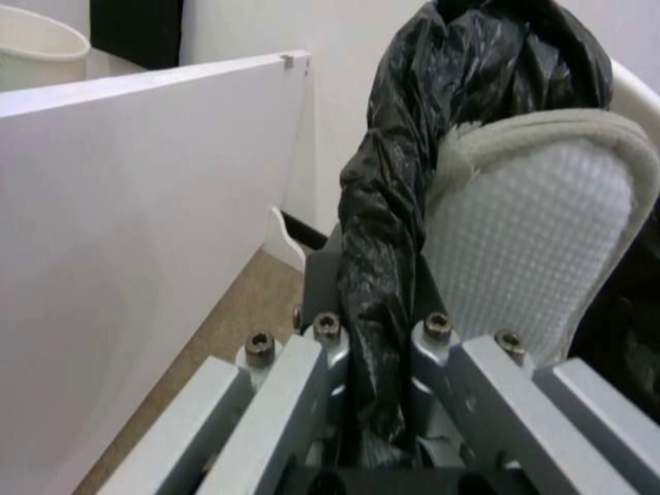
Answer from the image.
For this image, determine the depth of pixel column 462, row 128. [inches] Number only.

5.1

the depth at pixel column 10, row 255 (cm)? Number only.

26.5

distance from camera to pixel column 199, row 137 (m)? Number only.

0.484

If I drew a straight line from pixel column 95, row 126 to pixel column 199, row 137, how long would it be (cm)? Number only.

18.2

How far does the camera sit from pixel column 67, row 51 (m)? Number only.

0.829

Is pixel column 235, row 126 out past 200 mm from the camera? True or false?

true

